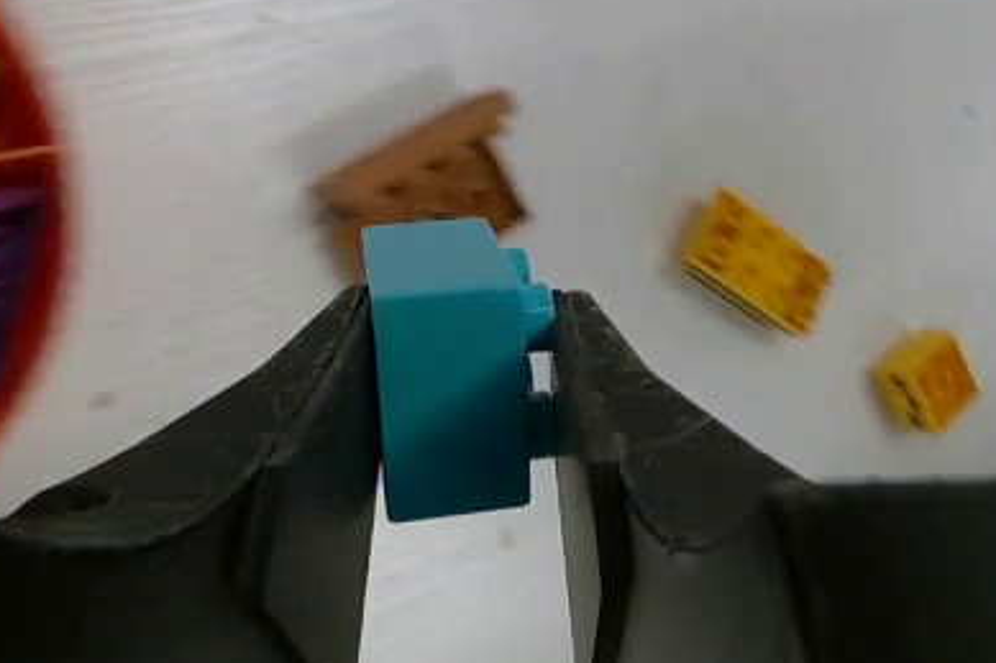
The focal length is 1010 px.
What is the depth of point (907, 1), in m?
0.45
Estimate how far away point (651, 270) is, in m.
0.38
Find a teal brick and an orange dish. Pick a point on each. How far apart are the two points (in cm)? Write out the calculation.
Teal brick: pixel (444, 398), depth ≈ 12.6 cm
Orange dish: pixel (29, 264), depth ≈ 22.4 cm
Offset across the image ≈ 10.0 cm
Depth offset = 22.4 - 12.6 = 9.8 cm
Total distance = √(offset across the image² + depth offset²) = √(10.0² + 9.8²) = 14.0 cm
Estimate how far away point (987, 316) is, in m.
0.46
